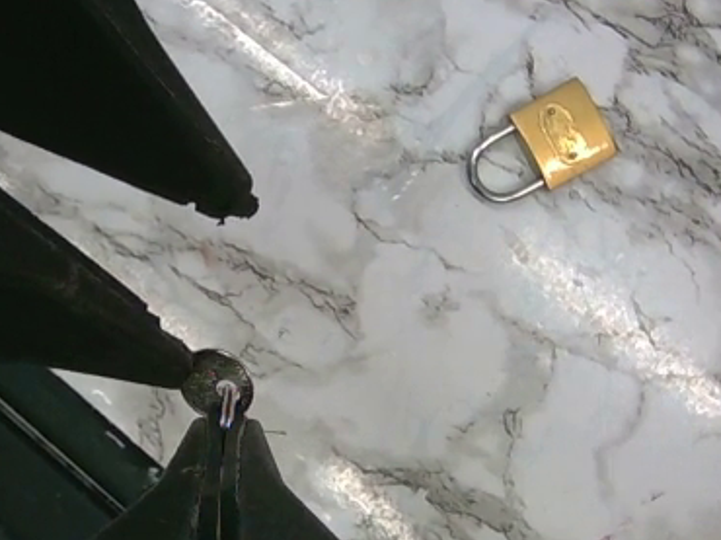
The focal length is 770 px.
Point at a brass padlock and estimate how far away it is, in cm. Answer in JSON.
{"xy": [564, 135], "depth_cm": 31.3}
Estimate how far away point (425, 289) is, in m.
0.339
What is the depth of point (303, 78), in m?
0.336
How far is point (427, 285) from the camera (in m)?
0.338
